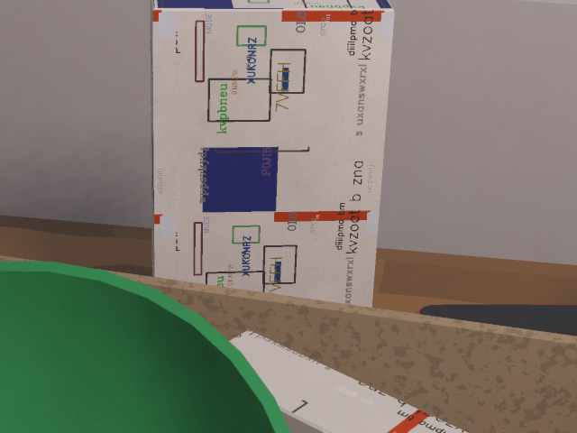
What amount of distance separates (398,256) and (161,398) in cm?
35.1

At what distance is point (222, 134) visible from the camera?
470 millimetres

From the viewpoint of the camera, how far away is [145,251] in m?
0.65

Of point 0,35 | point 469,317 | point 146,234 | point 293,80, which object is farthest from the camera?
point 0,35

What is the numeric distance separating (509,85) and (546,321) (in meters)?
0.19

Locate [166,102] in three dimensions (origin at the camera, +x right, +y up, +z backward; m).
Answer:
(-0.043, 0.040, -0.462)

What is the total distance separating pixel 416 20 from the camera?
724 millimetres

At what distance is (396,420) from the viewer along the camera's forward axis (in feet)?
1.27

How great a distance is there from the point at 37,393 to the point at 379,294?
0.31m

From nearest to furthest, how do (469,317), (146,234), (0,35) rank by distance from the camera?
(469,317) < (146,234) < (0,35)

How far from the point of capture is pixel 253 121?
0.47m

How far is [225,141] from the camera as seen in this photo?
471mm

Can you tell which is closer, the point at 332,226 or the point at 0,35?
the point at 332,226

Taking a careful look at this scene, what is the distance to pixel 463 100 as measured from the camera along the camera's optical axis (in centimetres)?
74.2

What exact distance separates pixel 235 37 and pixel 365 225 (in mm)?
89

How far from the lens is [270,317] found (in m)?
0.46

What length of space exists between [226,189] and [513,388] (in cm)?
12.5

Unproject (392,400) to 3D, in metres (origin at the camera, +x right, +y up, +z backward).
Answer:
(0.032, -0.056, -0.397)

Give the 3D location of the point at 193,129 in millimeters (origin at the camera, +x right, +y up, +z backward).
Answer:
(-34, 31, -467)

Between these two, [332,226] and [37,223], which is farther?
[37,223]

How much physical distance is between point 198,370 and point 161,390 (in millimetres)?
16

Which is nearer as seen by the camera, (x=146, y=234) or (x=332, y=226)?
(x=332, y=226)

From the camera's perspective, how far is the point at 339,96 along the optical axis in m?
0.47
